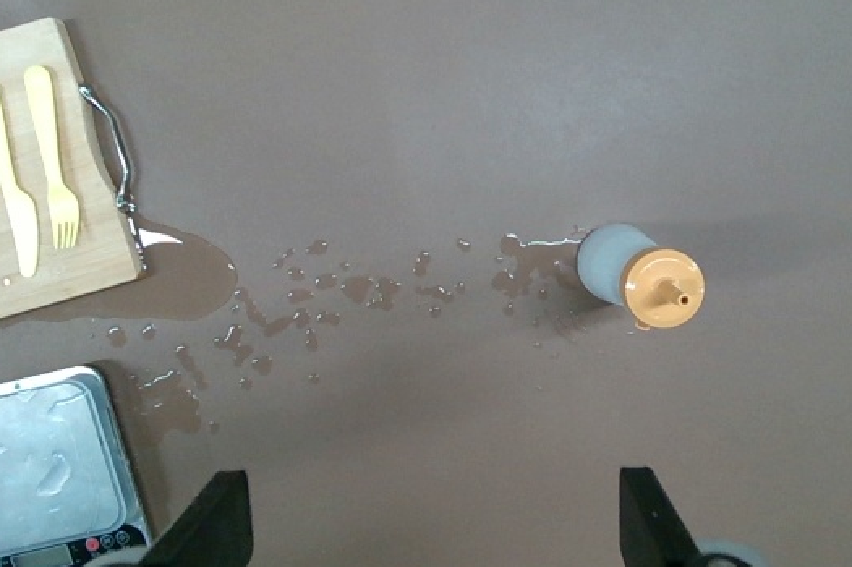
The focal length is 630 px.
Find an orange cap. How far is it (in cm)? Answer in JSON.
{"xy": [663, 282], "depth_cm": 41.3}
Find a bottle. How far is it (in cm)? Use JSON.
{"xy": [624, 269], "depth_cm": 42.8}
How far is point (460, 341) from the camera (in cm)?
58.4
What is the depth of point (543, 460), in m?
0.594
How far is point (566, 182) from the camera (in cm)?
57.0
